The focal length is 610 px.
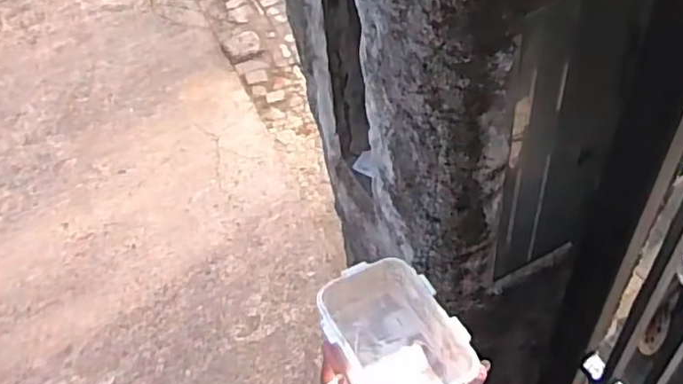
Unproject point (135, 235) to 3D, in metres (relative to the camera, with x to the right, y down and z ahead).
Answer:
(-0.837, 0.167, 2.699)

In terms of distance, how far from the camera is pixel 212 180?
2871 mm

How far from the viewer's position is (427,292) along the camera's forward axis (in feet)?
1.848

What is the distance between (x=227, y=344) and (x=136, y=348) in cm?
31.9

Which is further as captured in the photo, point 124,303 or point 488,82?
point 124,303

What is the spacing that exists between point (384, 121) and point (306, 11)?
208 millimetres

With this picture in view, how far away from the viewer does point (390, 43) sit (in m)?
0.585

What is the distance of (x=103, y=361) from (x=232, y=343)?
1.471 feet

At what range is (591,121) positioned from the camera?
2.282ft

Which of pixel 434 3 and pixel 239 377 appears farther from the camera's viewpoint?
pixel 239 377

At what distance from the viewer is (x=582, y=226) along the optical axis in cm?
80.0

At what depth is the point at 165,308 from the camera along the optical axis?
2457 millimetres

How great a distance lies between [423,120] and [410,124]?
0.112ft

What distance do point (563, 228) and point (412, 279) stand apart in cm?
34.3

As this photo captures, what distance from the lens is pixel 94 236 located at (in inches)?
107.11

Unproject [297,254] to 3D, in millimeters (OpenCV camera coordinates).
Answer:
(-162, 244, 2541)

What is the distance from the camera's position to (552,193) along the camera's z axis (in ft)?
2.597

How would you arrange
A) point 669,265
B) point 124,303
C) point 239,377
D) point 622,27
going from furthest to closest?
point 124,303
point 239,377
point 669,265
point 622,27

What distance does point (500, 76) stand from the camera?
53.4 cm

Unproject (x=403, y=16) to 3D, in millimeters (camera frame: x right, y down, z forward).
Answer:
(56, -157, 533)

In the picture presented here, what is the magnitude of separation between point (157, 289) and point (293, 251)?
1.730ft

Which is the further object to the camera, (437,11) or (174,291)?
(174,291)

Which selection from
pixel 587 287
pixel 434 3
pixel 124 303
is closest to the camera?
pixel 434 3
